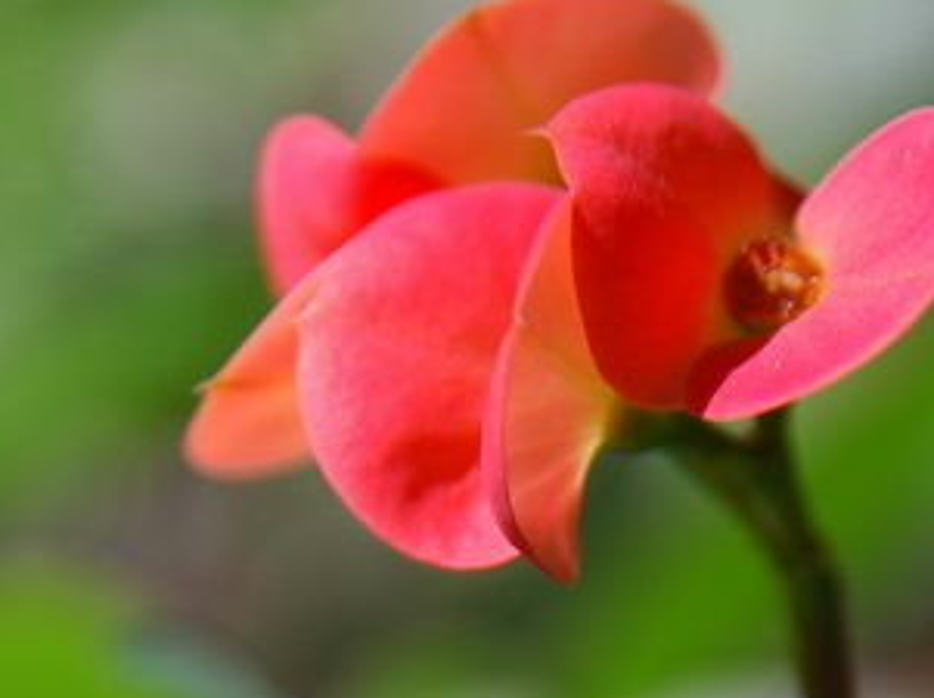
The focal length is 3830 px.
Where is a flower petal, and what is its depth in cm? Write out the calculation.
Pixel: (417, 364)
Endpoints: (398, 550), (442, 190)
Size in pixels = sqrt((442 - 398)^2 + (550 - 190)^2) = 363 px
Physical size: about 1.1 cm
Depth = focal length * physical size / size in pixels = 3830 * 1.1 / 363 = 11.6 cm
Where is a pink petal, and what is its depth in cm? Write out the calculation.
Pixel: (547, 407)
Endpoints: (547, 575), (563, 200)
Size in pixels = sqrt((563 - 547)^2 + (575 - 200)^2) = 375 px
Physical size: about 1.2 cm
Depth = focal length * physical size / size in pixels = 3830 * 1.2 / 375 = 12.3 cm
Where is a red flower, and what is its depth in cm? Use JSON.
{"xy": [560, 283], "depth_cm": 11.8}
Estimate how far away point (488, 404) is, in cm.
11.8
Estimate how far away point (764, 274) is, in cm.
12.3
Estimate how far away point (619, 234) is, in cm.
11.8
